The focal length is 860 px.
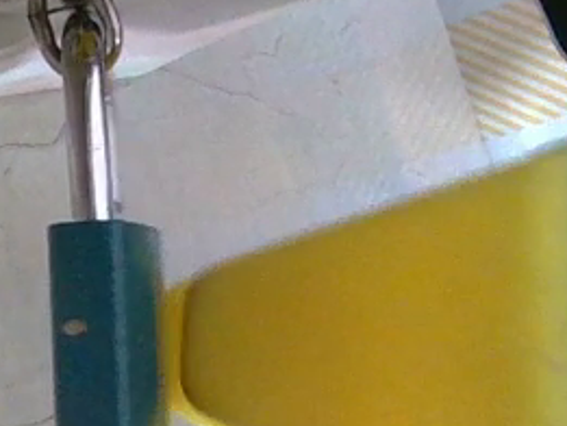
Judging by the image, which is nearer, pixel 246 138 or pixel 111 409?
pixel 111 409

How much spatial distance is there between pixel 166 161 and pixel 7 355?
0.260 feet

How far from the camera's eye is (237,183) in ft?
0.786

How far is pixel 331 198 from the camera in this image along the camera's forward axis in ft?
0.996

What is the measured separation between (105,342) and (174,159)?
0.139 metres

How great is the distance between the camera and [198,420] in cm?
8.3

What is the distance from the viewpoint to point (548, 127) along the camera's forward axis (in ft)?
2.125

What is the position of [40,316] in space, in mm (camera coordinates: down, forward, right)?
(19, 149, -44)

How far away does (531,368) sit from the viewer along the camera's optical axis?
67mm

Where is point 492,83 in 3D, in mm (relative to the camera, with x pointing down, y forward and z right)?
(-91, 653, 144)

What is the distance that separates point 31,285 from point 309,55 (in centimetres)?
19.7

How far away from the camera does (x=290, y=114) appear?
291 mm

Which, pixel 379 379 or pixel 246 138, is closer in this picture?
pixel 379 379

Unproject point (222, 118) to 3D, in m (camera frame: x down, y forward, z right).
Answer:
(-0.026, 0.242, -0.018)

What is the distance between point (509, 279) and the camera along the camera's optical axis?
6.8 cm

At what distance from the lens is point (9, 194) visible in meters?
0.151

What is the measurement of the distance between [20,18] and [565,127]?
60.0cm

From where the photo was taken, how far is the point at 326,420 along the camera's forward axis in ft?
0.244

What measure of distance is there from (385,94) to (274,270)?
33.4cm

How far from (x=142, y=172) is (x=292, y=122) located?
104mm
